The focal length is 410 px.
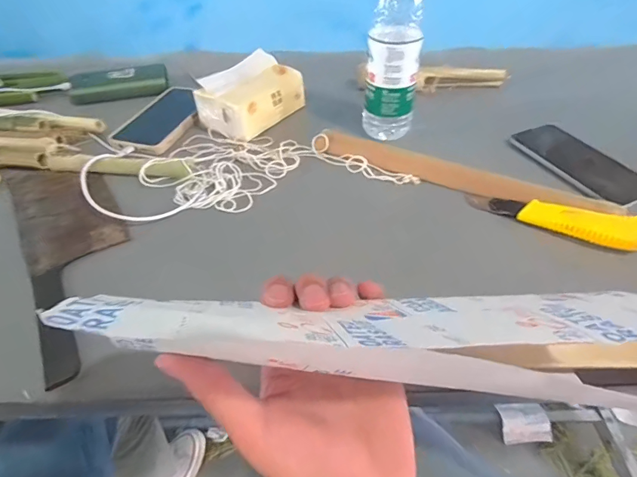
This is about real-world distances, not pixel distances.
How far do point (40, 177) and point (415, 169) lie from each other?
1.452 ft

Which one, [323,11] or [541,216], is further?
[323,11]

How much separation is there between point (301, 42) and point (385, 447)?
1.176 metres

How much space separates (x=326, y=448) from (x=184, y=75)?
26.35 inches

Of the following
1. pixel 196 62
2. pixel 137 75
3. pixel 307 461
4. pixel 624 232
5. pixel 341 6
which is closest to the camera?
pixel 307 461

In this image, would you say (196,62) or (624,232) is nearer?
(624,232)

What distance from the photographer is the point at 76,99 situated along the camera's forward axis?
2.096ft

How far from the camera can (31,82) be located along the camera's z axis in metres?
0.669

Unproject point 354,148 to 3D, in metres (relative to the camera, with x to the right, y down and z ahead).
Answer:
(0.046, -0.113, 0.512)

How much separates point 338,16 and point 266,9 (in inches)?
7.97

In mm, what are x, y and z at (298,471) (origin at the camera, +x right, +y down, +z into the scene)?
(-10, 113, 199)

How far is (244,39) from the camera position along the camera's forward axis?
3.859 feet

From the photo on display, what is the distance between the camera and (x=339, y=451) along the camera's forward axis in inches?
8.28

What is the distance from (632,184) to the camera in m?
0.466

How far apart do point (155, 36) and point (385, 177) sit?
99.6cm

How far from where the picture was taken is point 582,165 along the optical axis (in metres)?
0.492

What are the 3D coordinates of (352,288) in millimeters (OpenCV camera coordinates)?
(20, 29, 237)

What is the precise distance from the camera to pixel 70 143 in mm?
546

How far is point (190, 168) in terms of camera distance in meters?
0.495

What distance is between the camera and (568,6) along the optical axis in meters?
1.694

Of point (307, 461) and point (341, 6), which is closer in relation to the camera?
point (307, 461)

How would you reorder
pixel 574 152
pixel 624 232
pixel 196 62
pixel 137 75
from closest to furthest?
pixel 624 232
pixel 574 152
pixel 137 75
pixel 196 62

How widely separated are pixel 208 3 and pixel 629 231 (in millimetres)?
1145
